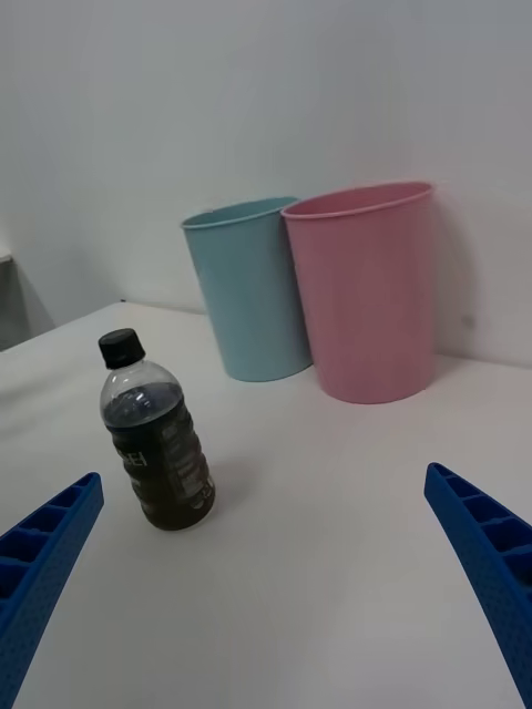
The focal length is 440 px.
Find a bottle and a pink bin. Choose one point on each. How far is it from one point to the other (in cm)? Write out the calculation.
Bottle: at (149, 419), depth ≈ 33.9 cm
Pink bin: at (365, 277), depth ≈ 44.0 cm
Difference across the image ≈ 23.1 cm
Depth difference = 44.0 − 33.9 = 10.1 cm
Straight-line distance = √(difference across the image² + depth difference²) = √(23.1² + 10.1²) = 25.2 cm
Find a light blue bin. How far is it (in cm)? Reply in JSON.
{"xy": [244, 269], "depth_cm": 53.5}
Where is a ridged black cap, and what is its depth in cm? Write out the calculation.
Pixel: (116, 348)
Edge pixels: (102, 354), (139, 342)
Size in the image = √((139 − 102)² + (354 − 342)²) = 39 px
Actual size ≈ 2.9 cm
Depth = focal length × actual size / size in the image = 440 × 2.9 / 39 = 32.7 cm
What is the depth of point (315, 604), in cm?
30.5
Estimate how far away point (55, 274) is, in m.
1.370
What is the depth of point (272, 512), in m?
0.391
